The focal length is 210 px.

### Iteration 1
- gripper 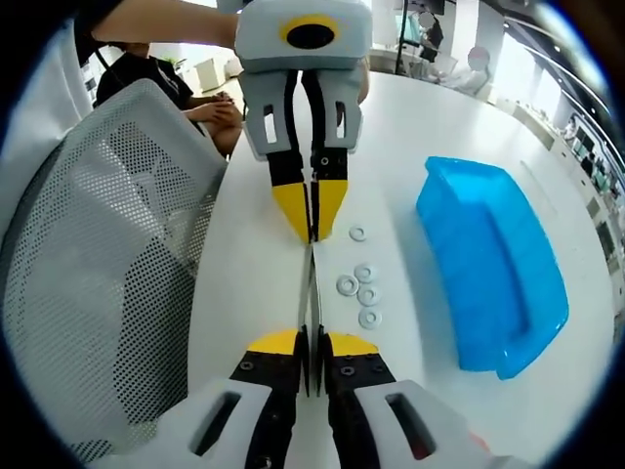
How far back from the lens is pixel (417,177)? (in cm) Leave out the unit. 19.9
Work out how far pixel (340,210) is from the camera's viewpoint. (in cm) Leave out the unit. 17.5
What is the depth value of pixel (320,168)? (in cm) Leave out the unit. 12.8
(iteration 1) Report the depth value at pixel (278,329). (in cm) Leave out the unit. 12.3

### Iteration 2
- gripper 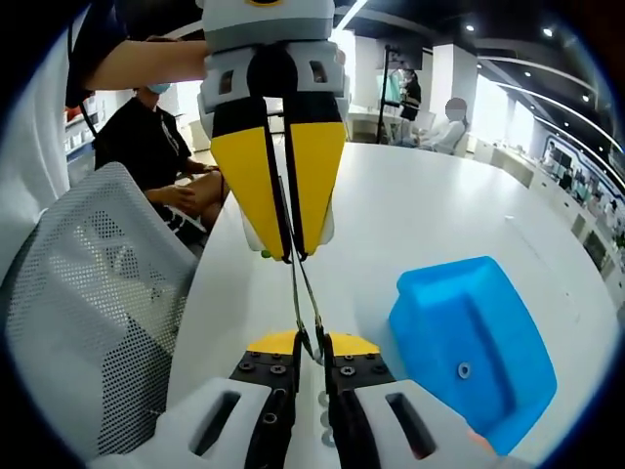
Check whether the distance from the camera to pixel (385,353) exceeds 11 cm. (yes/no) Yes
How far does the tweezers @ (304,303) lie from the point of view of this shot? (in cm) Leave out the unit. 18.0
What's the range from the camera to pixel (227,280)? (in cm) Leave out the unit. 19.6

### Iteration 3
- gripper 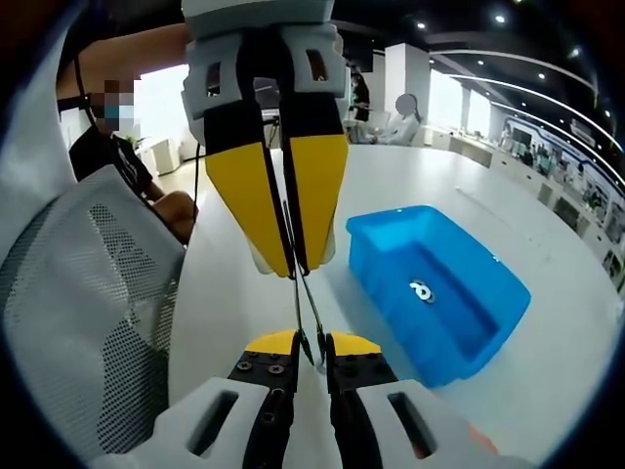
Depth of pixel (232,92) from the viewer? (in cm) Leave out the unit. 6.1
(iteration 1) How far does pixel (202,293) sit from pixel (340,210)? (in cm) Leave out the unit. 13.1

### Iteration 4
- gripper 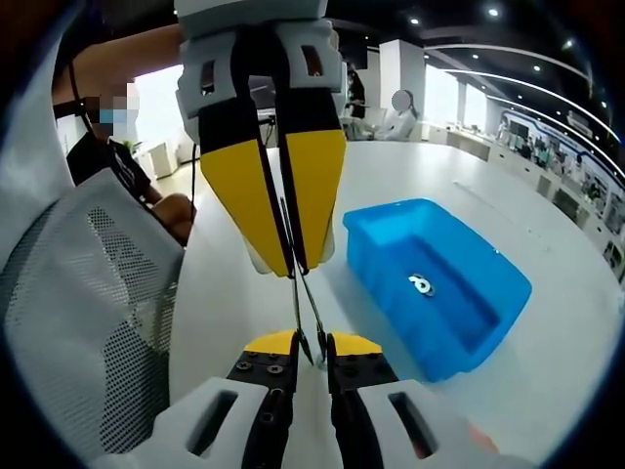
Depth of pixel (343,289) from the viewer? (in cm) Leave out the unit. 18.7
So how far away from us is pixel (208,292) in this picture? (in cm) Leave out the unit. 18.4
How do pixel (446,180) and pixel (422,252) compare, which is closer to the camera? pixel (422,252)
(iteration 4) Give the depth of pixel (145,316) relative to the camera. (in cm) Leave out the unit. 14.9
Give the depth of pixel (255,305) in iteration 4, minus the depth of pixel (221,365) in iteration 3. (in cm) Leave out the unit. 4.9
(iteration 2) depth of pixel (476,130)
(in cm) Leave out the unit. 282.3
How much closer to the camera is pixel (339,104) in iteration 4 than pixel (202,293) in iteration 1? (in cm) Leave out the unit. 6.5
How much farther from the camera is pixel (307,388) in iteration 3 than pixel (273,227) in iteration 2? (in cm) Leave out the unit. 5.0
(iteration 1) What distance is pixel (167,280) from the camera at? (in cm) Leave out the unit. 14.4
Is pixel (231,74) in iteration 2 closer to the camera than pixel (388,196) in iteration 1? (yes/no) Yes
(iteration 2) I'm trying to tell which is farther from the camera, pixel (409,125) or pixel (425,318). pixel (409,125)
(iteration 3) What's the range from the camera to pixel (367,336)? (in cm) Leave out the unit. 15.0
